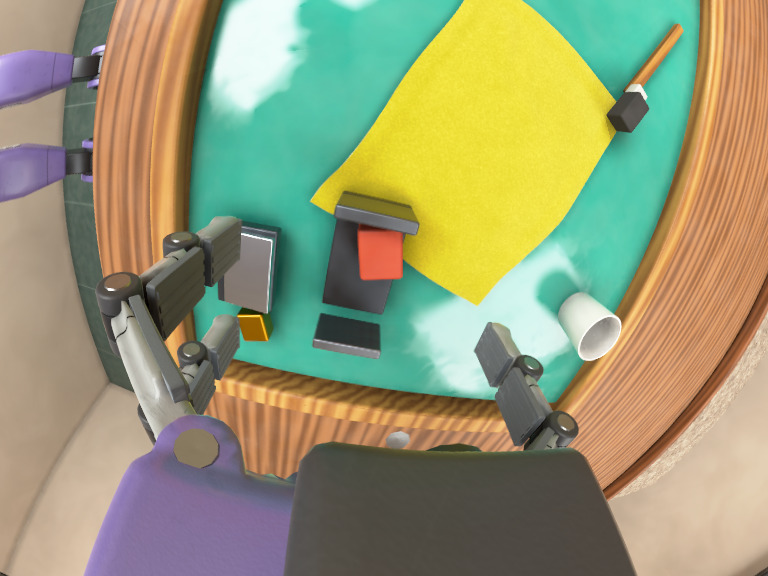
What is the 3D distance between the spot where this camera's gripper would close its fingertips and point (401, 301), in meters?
0.138

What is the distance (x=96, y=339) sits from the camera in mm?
1238

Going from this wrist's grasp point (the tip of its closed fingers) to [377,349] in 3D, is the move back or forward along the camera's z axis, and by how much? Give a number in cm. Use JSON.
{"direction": "forward", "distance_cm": 9.3}

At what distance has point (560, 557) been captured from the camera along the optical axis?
1.5 centimetres

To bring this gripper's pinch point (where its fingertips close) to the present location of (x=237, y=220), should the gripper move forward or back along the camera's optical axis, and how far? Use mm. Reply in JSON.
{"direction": "back", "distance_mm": 29}

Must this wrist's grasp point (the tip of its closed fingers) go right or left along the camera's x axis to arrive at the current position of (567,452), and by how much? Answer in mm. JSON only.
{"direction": "right", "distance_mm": 30}

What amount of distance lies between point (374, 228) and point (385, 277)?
38mm

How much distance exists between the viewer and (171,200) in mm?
210

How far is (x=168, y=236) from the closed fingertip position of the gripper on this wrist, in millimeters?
97

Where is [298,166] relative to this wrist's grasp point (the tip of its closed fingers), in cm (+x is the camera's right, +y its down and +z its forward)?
(-5.8, -11.0, 7.4)

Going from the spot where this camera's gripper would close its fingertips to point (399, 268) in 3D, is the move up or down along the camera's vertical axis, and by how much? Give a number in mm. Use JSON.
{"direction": "up", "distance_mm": 28}

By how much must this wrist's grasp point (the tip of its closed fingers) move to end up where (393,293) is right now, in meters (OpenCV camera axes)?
(0.019, -0.008, 0.131)

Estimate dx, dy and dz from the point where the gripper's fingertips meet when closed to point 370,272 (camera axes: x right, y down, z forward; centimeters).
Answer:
(0.0, -2.5, 7.4)

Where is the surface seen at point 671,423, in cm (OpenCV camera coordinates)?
(81.5, 38.4, 54.6)

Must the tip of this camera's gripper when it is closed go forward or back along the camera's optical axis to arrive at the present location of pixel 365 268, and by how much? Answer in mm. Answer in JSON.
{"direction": "forward", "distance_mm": 72}

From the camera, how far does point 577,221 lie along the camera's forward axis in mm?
253

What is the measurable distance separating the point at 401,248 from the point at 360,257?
3.0cm

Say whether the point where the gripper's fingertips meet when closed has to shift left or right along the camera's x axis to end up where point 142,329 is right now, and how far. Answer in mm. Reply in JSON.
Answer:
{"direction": "left", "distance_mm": 45}

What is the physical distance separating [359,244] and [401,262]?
1.31 inches

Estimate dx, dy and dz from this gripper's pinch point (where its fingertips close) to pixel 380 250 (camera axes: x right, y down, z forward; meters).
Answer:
(0.007, -0.040, 0.066)
